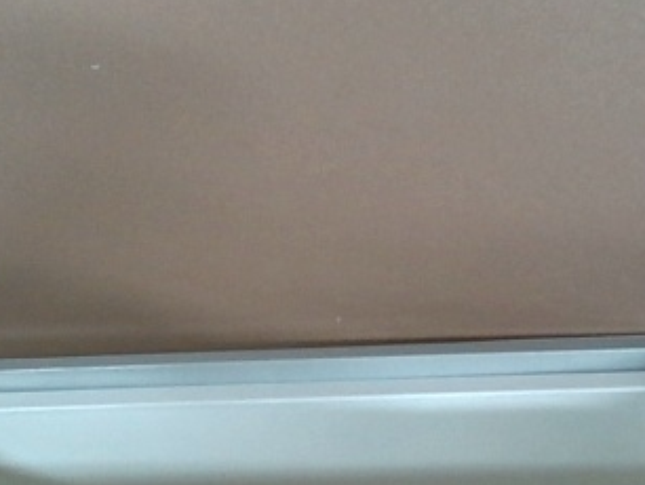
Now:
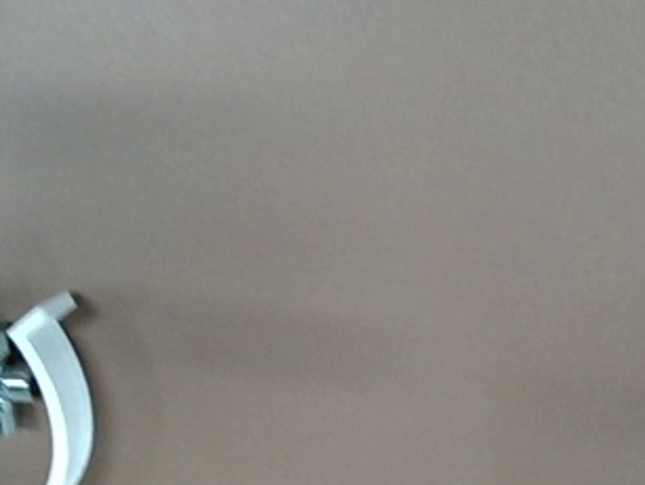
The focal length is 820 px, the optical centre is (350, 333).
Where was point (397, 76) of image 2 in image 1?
out of view
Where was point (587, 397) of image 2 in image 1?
out of view
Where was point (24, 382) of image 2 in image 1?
out of view
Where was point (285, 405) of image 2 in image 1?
out of view
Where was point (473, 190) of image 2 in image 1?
out of view
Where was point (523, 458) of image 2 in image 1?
out of view
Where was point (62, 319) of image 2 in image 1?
out of view
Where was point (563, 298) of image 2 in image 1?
out of view
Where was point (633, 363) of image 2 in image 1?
out of view
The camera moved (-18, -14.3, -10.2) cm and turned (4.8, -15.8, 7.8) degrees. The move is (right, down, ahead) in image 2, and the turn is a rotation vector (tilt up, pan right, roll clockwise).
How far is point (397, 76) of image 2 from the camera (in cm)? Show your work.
Same point in image 1: out of view, so can't triangulate
Depth ≈ 32.7 cm
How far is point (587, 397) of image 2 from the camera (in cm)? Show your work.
Same point in image 1: out of view, so can't triangulate
Depth ≈ 35.4 cm
